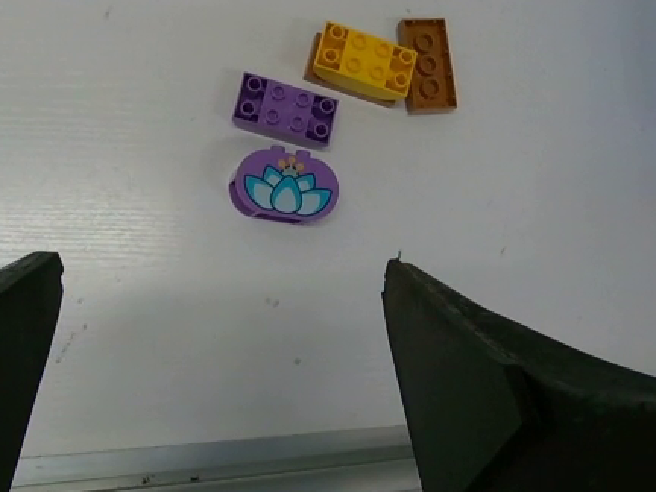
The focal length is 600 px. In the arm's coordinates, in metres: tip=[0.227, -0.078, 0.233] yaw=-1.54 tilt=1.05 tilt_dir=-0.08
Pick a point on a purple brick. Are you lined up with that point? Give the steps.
Purple brick: at (281, 111)
Going straight down, the gripper lands at: (168, 285)
Gap right in the picture ~ 0.066 m
Gap up in the picture ~ 0.108 m
Picture right, in the arm's axes = (cos(yaw), sin(yaw)) = (cos(-1.54), sin(-1.54)) = (0.031, -1.000)
Picture up, in the arm's axes = (-sin(yaw), cos(yaw)) = (1.000, 0.031)
Move = gap right * picture right + gap up * picture up = 0.066 * (0.031, -1.000) + 0.108 * (1.000, 0.031) = (0.110, -0.063) m
Target = tip + move = (0.227, -0.078) + (0.110, -0.063) = (0.337, -0.141) m
Distance to move = sqrt(0.110**2 + (-0.063)**2) = 0.127 m
Lined up (within 0.02 m)? 0.127 >= 0.02, so no
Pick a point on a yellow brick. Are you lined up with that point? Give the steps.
Yellow brick: at (369, 66)
Going straight down, the gripper lands at: (168, 285)
Gap right in the picture ~ 0.120 m
Gap up in the picture ~ 0.137 m
Picture right, in the arm's axes = (cos(yaw), sin(yaw)) = (cos(-1.54), sin(-1.54)) = (0.031, -1.000)
Picture up, in the arm's axes = (-sin(yaw), cos(yaw)) = (1.000, 0.031)
Move = gap right * picture right + gap up * picture up = 0.120 * (0.031, -1.000) + 0.137 * (1.000, 0.031) = (0.141, -0.116) m
Target = tip + move = (0.227, -0.078) + (0.141, -0.116) = (0.368, -0.194) m
Distance to move = sqrt(0.141**2 + (-0.116)**2) = 0.183 m
Lined up (within 0.02 m)? 0.183 >= 0.02, so no
